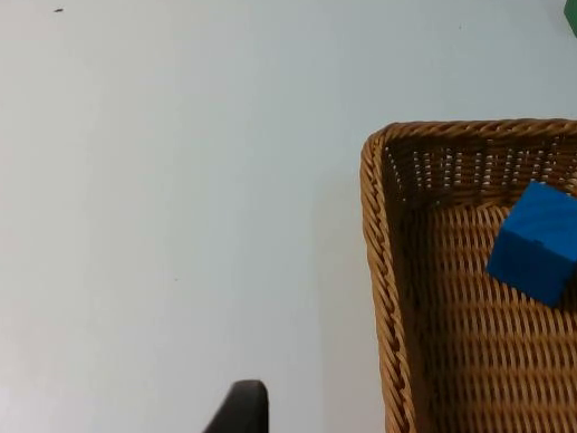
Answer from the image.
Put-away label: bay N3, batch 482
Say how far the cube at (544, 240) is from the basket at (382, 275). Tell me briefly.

10.6 cm or so.

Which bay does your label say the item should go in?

The label says it should go in bay N3.

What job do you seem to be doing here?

Putting blocks in a basket

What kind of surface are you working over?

I'm working over a plain, smooth white surface.

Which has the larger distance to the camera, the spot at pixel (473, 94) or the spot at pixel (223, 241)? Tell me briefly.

the spot at pixel (473, 94)

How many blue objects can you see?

I can see one blue object.

